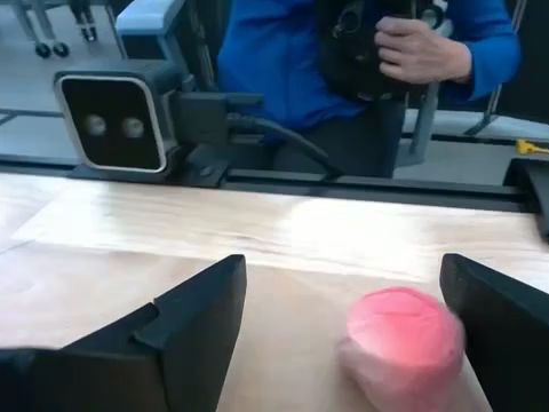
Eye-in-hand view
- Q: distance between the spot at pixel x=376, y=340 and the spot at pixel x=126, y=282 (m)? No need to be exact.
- 0.09 m
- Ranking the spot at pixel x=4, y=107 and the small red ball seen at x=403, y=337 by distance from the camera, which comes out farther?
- the spot at pixel x=4, y=107
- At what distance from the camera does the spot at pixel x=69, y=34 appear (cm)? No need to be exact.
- 356 cm
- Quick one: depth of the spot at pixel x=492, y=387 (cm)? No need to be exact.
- 8 cm
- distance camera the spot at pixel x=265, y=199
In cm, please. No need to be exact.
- 17 cm
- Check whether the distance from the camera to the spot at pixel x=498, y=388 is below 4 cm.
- no
